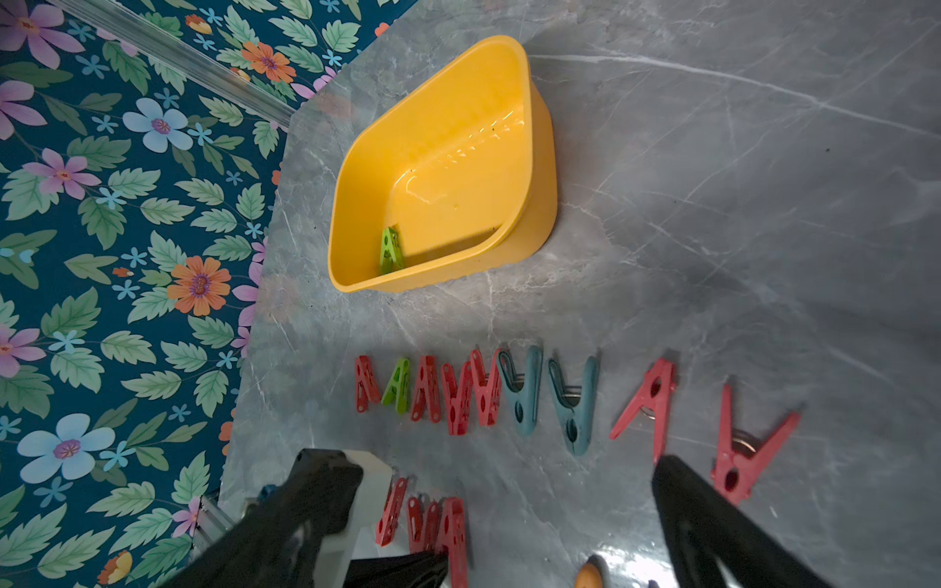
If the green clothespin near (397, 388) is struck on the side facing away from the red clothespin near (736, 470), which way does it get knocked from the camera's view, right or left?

Right

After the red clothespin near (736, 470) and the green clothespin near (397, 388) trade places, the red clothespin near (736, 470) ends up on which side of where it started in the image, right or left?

Left

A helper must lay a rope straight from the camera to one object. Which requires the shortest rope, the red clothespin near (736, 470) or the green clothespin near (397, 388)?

The red clothespin

